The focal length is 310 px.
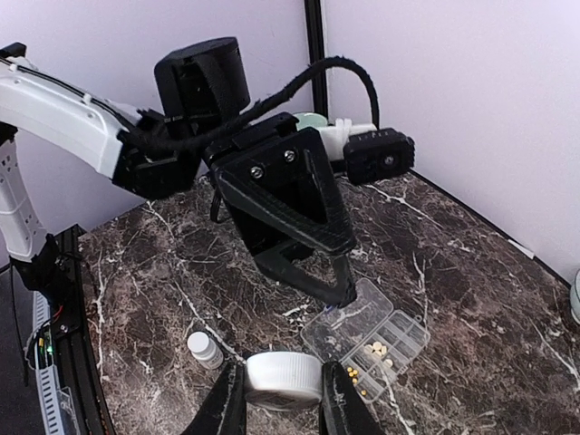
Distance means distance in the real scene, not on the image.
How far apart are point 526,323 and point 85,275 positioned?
30.74 inches

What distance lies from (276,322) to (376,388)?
16.8cm

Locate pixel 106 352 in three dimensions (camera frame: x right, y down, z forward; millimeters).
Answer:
(-276, 211, 407)

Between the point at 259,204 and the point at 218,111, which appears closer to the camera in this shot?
the point at 259,204

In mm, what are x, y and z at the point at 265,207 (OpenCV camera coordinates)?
(-9, -6, 162)

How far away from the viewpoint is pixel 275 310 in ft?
1.452

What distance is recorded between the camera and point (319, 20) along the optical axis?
26.59 inches

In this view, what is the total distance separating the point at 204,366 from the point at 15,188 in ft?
1.175

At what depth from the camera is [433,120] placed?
1.814 ft

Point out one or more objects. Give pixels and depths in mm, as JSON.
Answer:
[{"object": "white ribbed bottle cap", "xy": [283, 379], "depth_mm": 80}]

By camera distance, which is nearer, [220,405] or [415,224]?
[220,405]

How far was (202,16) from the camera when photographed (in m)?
0.558

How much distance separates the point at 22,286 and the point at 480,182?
98.7cm

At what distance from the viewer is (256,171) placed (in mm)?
175

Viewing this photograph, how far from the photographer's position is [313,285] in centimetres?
19.3

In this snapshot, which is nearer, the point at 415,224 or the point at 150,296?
the point at 150,296

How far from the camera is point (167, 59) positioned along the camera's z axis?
8.40 inches

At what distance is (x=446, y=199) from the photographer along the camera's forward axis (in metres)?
0.564
